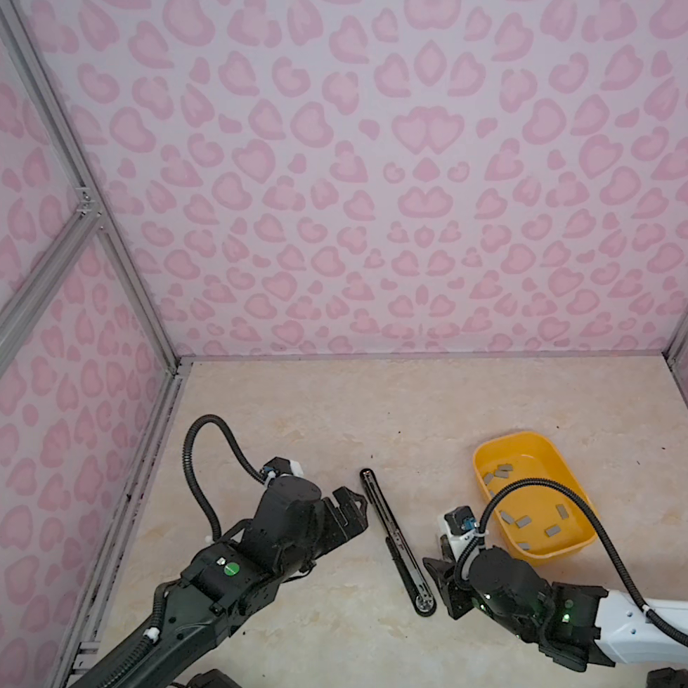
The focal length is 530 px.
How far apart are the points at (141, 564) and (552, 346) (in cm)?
98.2
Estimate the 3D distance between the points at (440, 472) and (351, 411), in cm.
24.1
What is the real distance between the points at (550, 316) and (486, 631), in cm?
69.0
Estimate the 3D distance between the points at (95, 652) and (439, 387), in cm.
80.1
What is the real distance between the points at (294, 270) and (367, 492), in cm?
48.3
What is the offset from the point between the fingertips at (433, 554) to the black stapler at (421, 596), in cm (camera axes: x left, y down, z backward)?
1.7, 8.1, -4.4
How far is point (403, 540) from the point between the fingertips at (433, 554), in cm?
12.9
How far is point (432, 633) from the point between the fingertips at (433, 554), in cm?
14.1
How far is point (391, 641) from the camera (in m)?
0.83
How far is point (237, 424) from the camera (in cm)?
112.2
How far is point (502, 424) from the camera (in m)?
1.11
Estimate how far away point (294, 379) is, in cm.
120.9
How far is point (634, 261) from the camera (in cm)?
108.4
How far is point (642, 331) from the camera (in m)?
1.23
